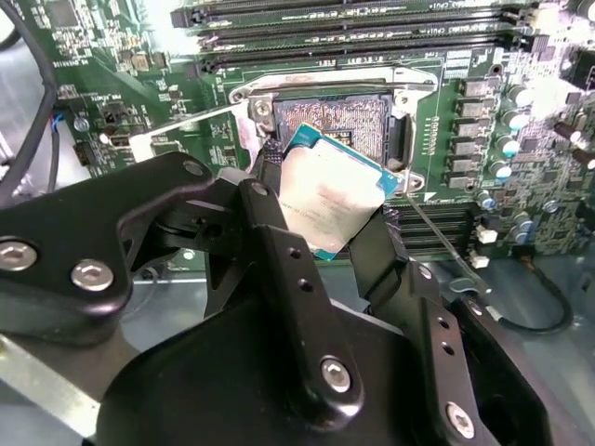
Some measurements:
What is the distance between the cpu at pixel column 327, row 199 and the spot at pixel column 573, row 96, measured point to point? 13.9 centimetres
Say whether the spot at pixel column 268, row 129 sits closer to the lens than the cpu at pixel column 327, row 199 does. No
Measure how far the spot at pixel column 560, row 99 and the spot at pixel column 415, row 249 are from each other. 11.2 centimetres
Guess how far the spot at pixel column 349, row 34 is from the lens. 16.6 centimetres
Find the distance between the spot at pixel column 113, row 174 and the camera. 8.6 centimetres
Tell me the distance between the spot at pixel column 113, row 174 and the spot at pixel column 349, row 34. 12.8 centimetres
